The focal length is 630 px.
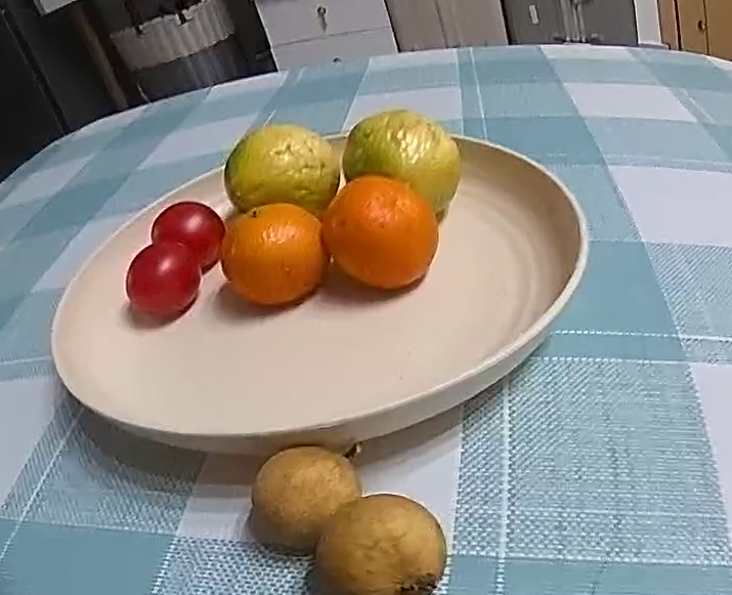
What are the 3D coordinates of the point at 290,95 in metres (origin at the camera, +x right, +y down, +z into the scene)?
(-0.053, -0.166, 0.493)

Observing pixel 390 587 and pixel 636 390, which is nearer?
pixel 390 587

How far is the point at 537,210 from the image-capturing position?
0.237 metres

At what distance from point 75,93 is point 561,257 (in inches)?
79.87

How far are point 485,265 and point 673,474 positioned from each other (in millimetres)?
106

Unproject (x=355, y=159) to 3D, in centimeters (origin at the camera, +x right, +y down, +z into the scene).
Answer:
(-0.2, -5.5, 24.6)

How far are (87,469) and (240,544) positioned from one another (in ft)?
0.224

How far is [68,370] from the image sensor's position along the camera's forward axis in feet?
0.631

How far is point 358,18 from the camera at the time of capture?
1.600 metres

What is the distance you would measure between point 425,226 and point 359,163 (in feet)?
0.150

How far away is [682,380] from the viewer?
17.8cm

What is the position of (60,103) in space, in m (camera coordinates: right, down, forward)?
(-0.916, -0.684, 1.808)

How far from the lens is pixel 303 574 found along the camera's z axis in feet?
0.469

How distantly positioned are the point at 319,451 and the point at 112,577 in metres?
0.070

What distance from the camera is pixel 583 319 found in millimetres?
207

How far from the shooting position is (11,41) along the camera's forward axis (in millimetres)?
1634

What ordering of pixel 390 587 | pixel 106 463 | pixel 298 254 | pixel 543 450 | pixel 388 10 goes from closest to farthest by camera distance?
1. pixel 390 587
2. pixel 543 450
3. pixel 106 463
4. pixel 298 254
5. pixel 388 10

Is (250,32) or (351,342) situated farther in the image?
(250,32)

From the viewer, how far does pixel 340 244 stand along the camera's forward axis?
0.701 feet

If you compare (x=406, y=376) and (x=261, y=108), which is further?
(x=261, y=108)

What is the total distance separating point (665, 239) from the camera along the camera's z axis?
241 mm

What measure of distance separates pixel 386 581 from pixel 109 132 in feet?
1.789

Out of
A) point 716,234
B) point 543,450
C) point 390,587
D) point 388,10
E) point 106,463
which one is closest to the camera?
point 390,587
